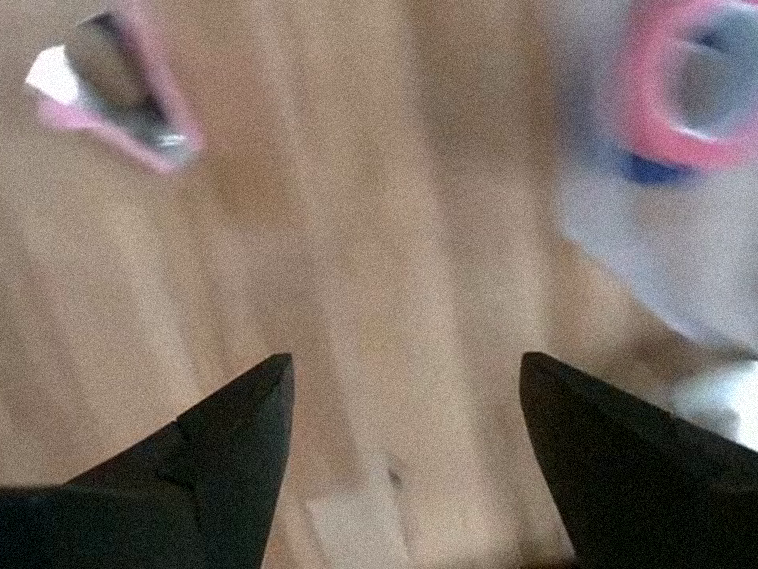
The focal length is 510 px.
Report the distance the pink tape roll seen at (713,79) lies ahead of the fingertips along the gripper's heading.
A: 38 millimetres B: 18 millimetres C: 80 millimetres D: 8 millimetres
C: 80 millimetres
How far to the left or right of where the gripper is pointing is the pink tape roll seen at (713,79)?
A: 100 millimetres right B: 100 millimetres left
A: 100 millimetres right
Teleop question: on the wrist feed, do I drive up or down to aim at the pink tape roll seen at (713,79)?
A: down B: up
B: up
